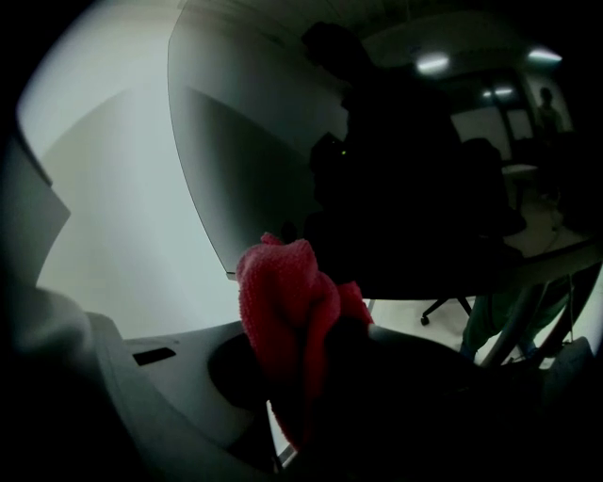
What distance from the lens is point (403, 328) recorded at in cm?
85.8

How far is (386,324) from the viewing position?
3.124 ft

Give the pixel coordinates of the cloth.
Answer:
[284, 319]

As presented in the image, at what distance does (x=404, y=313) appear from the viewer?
0.96 m
